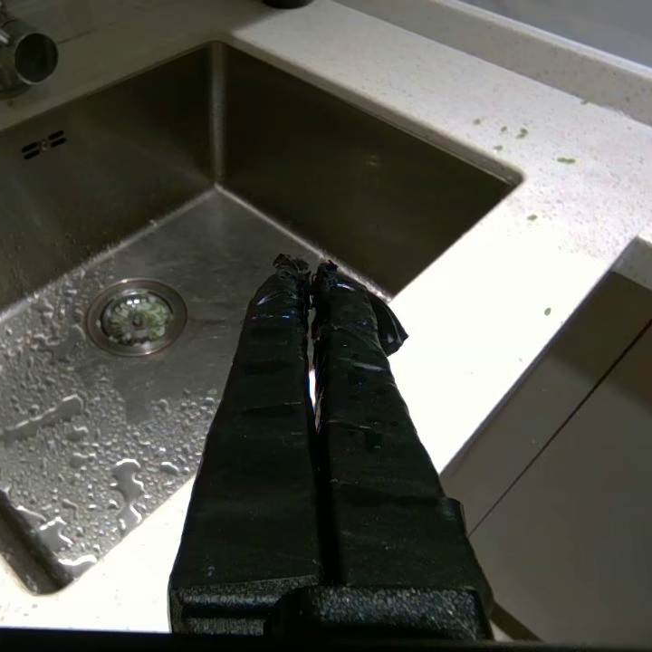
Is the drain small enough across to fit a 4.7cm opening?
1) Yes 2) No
2
